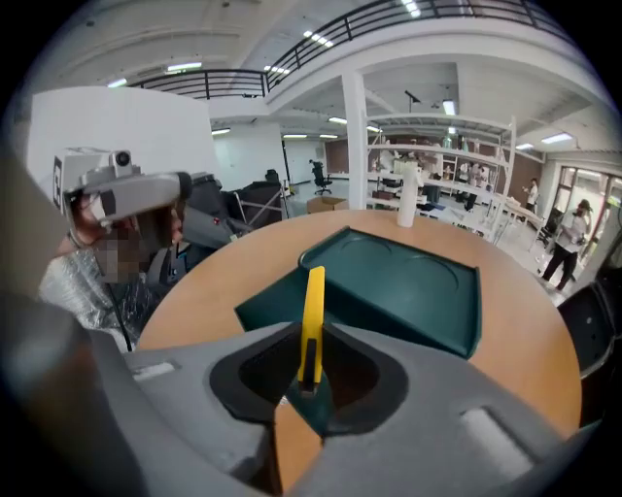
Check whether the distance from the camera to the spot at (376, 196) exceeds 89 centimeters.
Yes

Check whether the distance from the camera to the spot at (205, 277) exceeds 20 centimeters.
Yes

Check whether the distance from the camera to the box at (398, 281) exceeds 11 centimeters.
Yes

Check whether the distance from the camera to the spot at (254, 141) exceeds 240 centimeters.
Yes

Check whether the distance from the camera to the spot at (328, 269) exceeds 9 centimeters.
Yes

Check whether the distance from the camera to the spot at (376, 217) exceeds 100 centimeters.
No

